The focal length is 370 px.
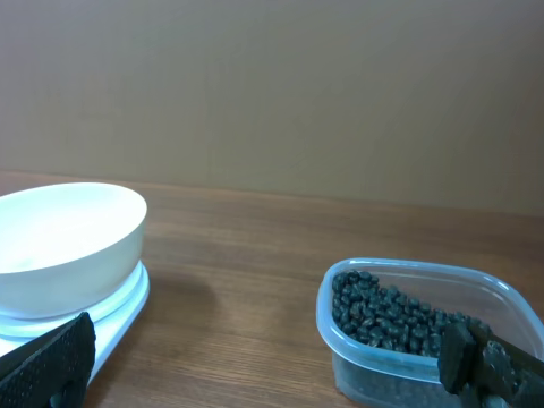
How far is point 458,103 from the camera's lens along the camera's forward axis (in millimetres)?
537

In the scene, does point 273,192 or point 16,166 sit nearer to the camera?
point 273,192

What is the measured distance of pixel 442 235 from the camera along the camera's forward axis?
1.718 feet

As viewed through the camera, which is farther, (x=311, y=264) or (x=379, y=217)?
(x=379, y=217)

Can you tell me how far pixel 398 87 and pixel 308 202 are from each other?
0.223 metres

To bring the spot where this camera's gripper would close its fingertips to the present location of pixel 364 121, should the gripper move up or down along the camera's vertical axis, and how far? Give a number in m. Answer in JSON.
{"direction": "up", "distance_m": 0.163}

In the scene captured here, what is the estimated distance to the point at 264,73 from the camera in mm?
566

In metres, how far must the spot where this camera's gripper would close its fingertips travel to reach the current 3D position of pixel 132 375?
0.261

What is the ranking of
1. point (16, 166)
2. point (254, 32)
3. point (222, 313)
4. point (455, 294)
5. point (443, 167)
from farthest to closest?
1. point (16, 166)
2. point (443, 167)
3. point (254, 32)
4. point (222, 313)
5. point (455, 294)

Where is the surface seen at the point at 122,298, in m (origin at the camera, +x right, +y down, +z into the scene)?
(-0.136, 0.086, 0.334)

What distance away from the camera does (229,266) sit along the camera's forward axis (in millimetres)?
445

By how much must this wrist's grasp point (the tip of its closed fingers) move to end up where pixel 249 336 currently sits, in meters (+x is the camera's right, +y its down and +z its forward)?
(-0.021, 0.089, 0.250)

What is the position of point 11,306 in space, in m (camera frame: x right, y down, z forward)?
(-0.198, 0.078, 0.279)

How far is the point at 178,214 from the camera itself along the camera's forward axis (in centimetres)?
56.7

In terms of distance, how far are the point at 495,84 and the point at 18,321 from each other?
628 mm

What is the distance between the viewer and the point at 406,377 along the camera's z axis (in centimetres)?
23.2

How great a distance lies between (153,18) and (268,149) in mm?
266

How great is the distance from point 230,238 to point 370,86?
1.001ft

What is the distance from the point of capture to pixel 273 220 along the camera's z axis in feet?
1.828

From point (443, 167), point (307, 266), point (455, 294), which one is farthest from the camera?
point (443, 167)

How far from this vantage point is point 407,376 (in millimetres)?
232

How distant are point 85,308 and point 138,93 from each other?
1.370ft

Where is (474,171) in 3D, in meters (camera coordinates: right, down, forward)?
(0.319, -0.051, 0.574)

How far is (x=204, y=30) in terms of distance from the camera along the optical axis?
55.4 cm

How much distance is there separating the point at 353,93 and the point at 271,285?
320 millimetres

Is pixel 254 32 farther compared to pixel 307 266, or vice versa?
pixel 254 32

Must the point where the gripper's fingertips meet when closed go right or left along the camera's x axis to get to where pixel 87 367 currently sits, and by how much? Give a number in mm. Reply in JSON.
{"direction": "left", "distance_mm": 47}
